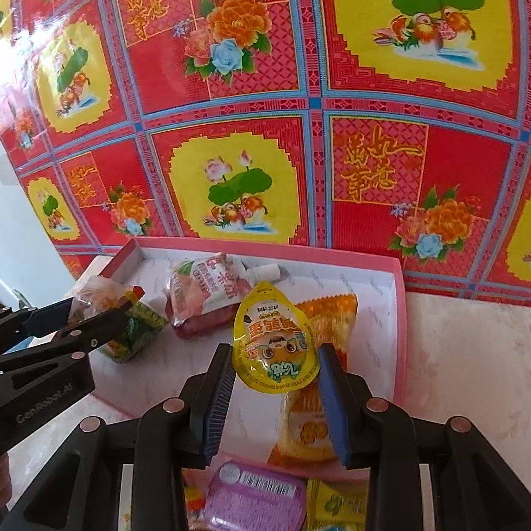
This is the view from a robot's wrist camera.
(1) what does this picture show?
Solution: a black gripper holding a yellow cartoon-faced package over a pink-rimmed box of wrapped items, with a red floral covering behind.
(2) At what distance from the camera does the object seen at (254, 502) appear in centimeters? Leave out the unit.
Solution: 11.8
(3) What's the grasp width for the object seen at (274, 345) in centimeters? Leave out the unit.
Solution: 3.3
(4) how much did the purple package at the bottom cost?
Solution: i can't tell its price from the photo.
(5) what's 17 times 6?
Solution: 17 times 6 is 102.
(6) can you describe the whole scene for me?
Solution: a black gripper is holding a yellow package with a cartoon face on it above a shallow white box with a pink rim. there are a few wrapped items in the box and more colourful packages in front of it, including a purple one. behind it all is a shiny red covering patterned with flowers and ducks, and another black gripper reaches in from the left.
